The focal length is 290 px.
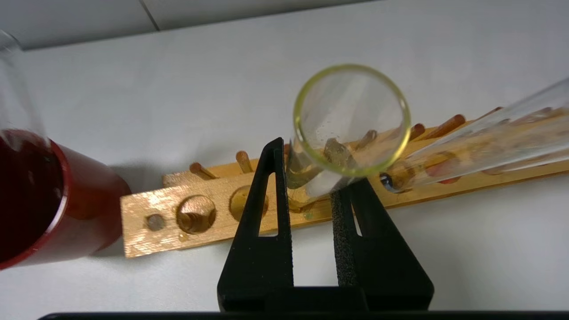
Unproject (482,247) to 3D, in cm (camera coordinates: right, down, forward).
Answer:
(17.1, 7.6, 24.2)

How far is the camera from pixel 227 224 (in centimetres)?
16.0

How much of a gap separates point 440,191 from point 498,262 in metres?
0.13

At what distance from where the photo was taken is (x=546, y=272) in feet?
0.78

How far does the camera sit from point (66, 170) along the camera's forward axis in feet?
0.54

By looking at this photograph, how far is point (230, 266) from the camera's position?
0.246 ft

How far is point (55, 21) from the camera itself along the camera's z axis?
26.9cm

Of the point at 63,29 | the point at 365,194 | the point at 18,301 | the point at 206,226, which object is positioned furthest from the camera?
the point at 63,29

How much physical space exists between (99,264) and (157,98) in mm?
154

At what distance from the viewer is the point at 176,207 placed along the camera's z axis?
6.35 inches

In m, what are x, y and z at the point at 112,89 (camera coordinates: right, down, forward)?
(-0.166, -0.067, 0.279)

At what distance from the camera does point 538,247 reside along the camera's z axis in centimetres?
24.2

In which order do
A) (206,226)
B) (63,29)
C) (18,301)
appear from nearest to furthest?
(206,226), (18,301), (63,29)

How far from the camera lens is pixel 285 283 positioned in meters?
0.07

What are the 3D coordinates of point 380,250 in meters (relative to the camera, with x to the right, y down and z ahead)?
(0.027, 0.025, 0.077)

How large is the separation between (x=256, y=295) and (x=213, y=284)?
7.29 inches

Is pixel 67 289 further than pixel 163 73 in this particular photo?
No

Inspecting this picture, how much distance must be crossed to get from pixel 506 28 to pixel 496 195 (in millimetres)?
181

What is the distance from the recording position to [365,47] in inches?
11.45

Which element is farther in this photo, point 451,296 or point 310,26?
point 310,26

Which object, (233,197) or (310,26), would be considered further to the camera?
(310,26)

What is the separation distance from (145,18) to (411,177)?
285 millimetres

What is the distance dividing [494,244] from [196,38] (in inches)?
13.33
